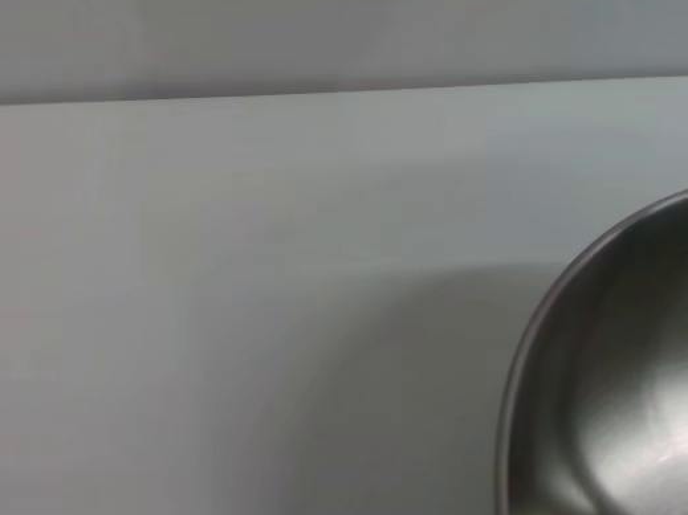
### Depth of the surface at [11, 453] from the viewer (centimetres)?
Around 25.9 cm.

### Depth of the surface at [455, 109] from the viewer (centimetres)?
Around 35.8 cm.

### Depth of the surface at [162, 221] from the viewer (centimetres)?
Around 31.5 cm.

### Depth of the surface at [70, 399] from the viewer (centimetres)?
Around 27.0 cm.

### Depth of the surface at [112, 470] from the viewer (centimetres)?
Around 25.7 cm.

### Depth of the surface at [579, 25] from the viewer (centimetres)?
Around 36.4 cm.

